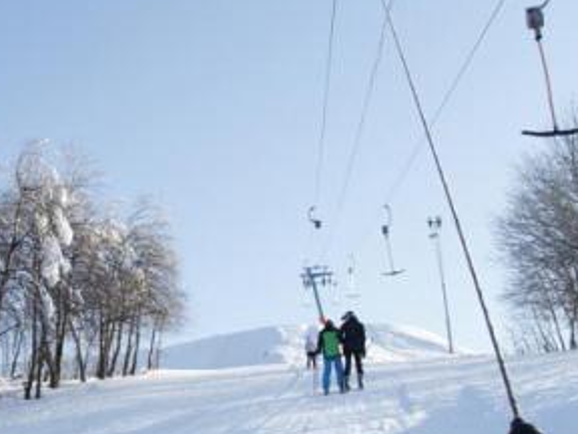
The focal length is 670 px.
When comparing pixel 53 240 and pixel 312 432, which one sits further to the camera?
pixel 53 240

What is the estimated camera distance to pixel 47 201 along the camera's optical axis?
27721mm

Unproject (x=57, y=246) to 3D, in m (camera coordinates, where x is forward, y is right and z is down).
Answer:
(27.12, -9.81, 1.19)

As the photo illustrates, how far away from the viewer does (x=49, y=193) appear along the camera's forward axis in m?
27.9

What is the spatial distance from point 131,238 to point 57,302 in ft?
42.1

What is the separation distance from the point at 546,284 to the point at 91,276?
29115 mm

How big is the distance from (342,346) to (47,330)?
15.4m

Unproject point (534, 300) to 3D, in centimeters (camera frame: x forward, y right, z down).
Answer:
(5084, 1621, 590)

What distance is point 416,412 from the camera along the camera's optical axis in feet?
41.4

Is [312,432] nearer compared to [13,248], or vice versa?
[312,432]

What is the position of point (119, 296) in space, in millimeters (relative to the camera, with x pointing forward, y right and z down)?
(39386, -10278, 4796)

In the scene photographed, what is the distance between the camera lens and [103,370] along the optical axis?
4384cm

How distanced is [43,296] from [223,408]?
13145 millimetres

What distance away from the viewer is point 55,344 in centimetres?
3531

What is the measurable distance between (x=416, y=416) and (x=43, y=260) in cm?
1904

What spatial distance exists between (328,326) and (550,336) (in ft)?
177

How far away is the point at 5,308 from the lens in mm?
25214

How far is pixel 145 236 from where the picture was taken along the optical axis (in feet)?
148

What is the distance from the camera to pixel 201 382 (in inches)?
1209

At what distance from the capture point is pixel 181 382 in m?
31.5
